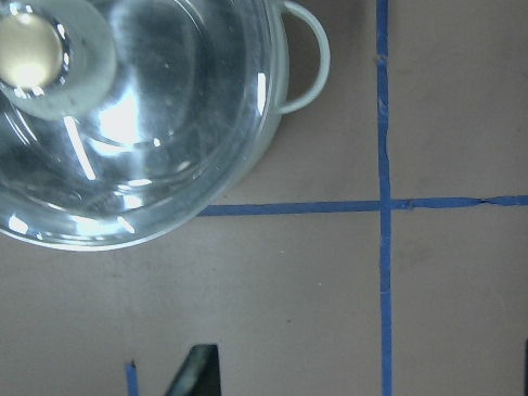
How far do you have to raise or lower the gripper, in its own frame, to point straight at the lid in cm? A rough figure will do.
=> Roughly 15 cm up.
How far do you have to raise or lower the gripper, in its own frame, to point straight at the pot handle in cm? A rough figure will do.
=> Roughly 15 cm up.
Would a move to the left bring the gripper in line with the pot handle?
=> Yes
